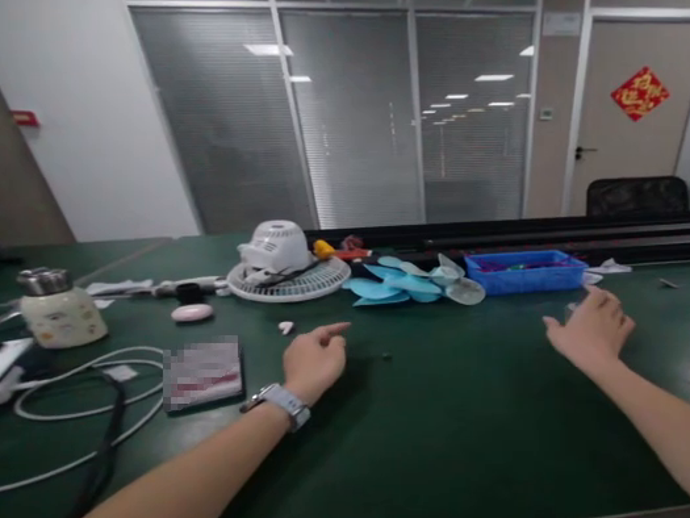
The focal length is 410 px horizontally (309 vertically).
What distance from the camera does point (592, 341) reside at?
0.391 m

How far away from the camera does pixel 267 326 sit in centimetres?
67.9

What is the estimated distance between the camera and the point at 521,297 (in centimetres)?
66.4

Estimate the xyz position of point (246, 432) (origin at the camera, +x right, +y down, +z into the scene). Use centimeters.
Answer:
(-7.3, 17.7, 32.7)

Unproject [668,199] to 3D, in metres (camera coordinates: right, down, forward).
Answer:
(1.288, -0.324, 1.449)

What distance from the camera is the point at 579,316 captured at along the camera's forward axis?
0.424 meters

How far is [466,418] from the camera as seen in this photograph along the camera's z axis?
368 mm

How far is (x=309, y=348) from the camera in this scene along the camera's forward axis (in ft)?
1.489

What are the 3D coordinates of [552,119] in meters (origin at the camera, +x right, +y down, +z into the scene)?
(1.546, -1.393, 2.925)

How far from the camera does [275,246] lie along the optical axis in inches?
28.49

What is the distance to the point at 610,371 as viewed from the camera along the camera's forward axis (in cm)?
35.5

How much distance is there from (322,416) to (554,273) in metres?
0.494

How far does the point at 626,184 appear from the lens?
1.414m
